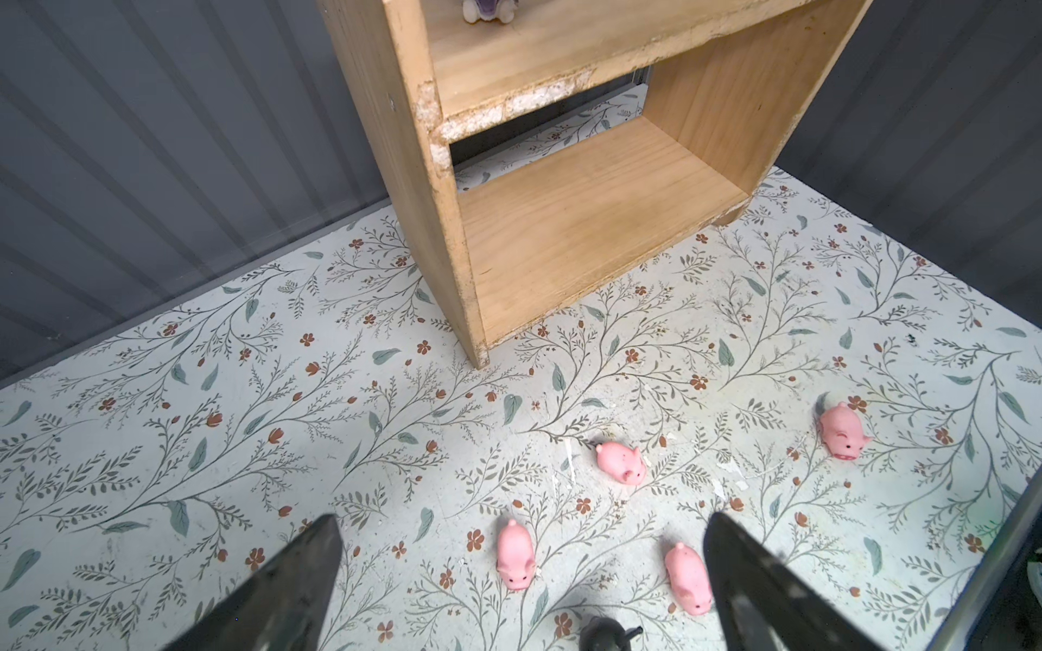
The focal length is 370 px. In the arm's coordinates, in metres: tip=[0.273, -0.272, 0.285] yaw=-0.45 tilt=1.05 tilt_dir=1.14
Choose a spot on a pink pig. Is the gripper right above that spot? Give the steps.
Pink pig: pixel (689, 579)
Spot straight below the gripper: (528, 570)
Offset right in the picture ~ 0.130 m
Offset up in the picture ~ -0.007 m
Picture right, in the arm's axes = (cos(yaw), sin(yaw)) = (cos(-0.45), sin(-0.45)) = (0.900, -0.435)
Picture up, in the arm's axes = (-sin(yaw), cos(yaw)) = (0.435, 0.900)
Move = offset right * picture right + offset up * picture up = 0.130 * (0.900, -0.435) + (-0.007) * (0.435, 0.900) = (0.114, -0.063) m
New position = tip + move = (0.273, -0.272) + (0.114, -0.063) = (0.387, -0.335) m
Length of the move = sqrt(0.114**2 + (-0.063)**2) = 0.130 m
Lined up (within 0.02 m)? 0.130 >= 0.02, so no
